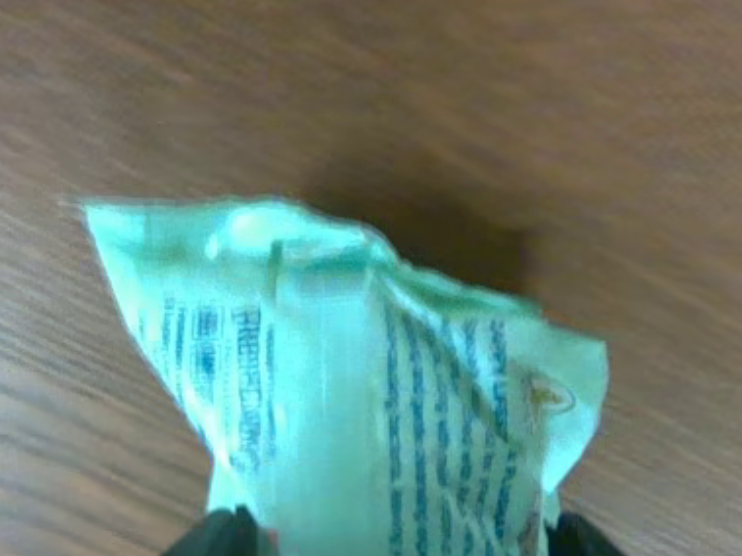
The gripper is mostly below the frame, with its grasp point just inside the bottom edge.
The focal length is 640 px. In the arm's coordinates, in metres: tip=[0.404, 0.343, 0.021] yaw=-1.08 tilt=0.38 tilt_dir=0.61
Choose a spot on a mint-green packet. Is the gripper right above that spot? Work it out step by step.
Mint-green packet: pixel (357, 416)
Going straight down, the gripper lands at: (386, 548)
Gap right in the image: about -0.003 m
Gap up in the image: about 0.022 m
Image right, in the arm's axes = (cos(yaw), sin(yaw)) = (cos(-1.08), sin(-1.08)) = (0.471, -0.882)
Image up, in the arm's axes = (-sin(yaw), cos(yaw)) = (0.882, 0.471)
Move = gap right * image right + gap up * image up = -0.003 * (0.471, -0.882) + 0.022 * (0.882, 0.471) = (0.018, 0.013) m
Target = tip + move = (0.404, 0.343) + (0.018, 0.013) = (0.422, 0.356) m
Distance to move = sqrt(0.018^2 + 0.013^2) = 0.022 m
Lined up (within 0.02 m)? 0.022 >= 0.02, so no
